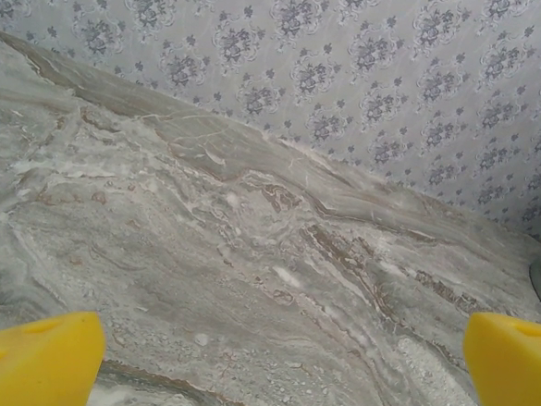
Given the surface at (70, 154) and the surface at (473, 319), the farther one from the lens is the surface at (70, 154).
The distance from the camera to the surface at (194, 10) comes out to 460 millimetres.
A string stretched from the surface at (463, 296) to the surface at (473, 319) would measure 448 millimetres.
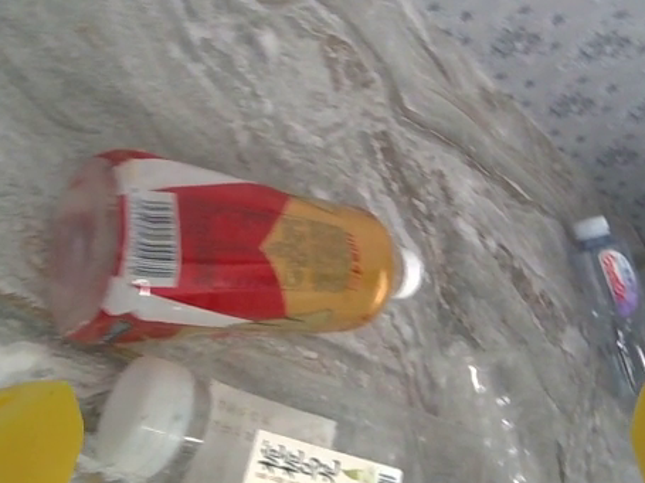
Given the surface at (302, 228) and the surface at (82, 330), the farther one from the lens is the surface at (302, 228).
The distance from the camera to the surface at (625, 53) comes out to 529 millimetres.
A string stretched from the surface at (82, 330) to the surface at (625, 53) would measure 555 millimetres.
